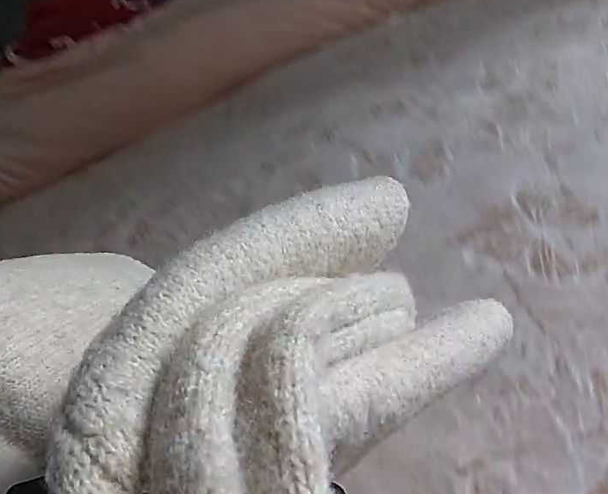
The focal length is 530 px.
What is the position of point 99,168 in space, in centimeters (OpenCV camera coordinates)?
(-39.1, -16.0, 97.7)

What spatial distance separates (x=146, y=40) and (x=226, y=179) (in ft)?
1.712

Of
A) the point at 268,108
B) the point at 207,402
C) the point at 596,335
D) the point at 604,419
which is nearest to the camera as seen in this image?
the point at 207,402

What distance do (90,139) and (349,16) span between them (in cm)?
59.9

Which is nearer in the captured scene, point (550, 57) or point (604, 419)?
point (604, 419)

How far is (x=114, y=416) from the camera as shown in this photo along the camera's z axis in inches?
3.33

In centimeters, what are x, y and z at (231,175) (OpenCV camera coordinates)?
(-9.8, -10.0, 72.9)

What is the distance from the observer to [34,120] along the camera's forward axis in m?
1.007

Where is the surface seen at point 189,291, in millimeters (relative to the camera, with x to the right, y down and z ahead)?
(-24, 9, 109)

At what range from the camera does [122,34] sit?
1.180 m

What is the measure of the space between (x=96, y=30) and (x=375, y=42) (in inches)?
30.65

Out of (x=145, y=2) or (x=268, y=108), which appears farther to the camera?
(x=145, y=2)

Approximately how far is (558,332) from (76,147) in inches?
37.35

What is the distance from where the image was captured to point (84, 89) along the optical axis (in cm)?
100.7

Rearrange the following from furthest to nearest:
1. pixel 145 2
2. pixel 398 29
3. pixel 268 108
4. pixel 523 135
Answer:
pixel 145 2, pixel 398 29, pixel 268 108, pixel 523 135

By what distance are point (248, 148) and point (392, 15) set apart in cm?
56.1

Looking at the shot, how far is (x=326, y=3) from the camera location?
41.16 inches

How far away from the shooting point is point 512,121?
597 millimetres

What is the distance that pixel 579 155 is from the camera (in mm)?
507

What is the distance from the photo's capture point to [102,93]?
994 millimetres

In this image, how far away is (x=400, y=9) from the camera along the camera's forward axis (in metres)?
1.091

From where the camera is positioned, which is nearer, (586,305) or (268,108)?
(586,305)

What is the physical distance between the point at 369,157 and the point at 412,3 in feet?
2.147
